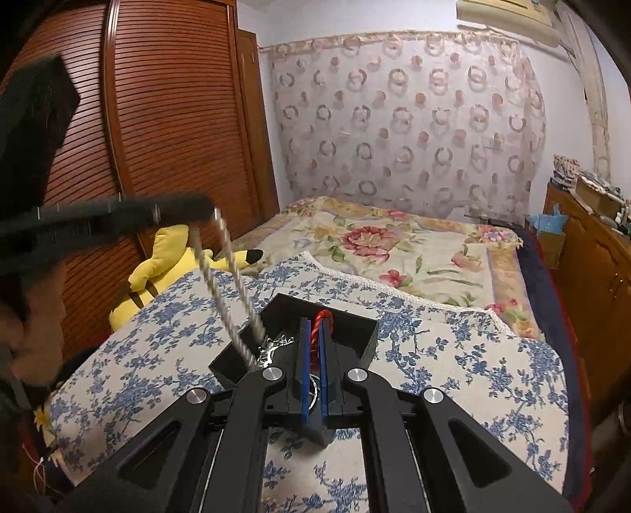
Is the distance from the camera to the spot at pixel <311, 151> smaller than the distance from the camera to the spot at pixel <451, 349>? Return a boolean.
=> False
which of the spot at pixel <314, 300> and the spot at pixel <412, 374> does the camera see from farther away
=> The spot at pixel <314, 300>.
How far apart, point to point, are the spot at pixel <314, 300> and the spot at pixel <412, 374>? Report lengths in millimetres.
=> 180 mm.
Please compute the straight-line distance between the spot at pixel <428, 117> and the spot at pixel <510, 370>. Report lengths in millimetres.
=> 1863 mm.
